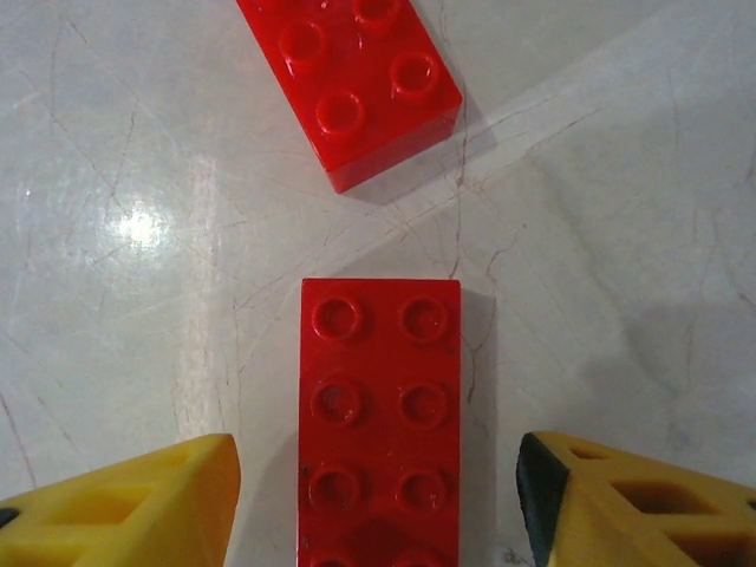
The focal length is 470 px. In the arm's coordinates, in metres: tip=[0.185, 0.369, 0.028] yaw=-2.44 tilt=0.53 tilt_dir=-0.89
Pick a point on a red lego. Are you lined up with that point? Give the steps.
Red lego: pixel (380, 414)
Where the gripper would land: (379, 460)
Gap right in the picture ≈ 0.001 m
Gap up in the picture ≈ 0.010 m
Picture right, in the arm's axes = (cos(yaw), sin(yaw)) = (cos(-2.44), sin(-2.44)) = (-0.764, -0.645)
Picture up, in the arm's axes = (-sin(yaw), cos(yaw)) = (0.645, -0.764)
Move = gap right × picture right + gap up × picture up = 0.001 × (-0.764, -0.645) + 0.010 × (0.645, -0.764) = (0.006, -0.008) m
New position = tip + move = (0.185, 0.369) + (0.006, -0.008) = (0.191, 0.361) m
Length of the move = √(0.006² + (-0.008)²) = 0.010 m
Lined up (within 0.02 m)? 0.010 < 0.02, so yes
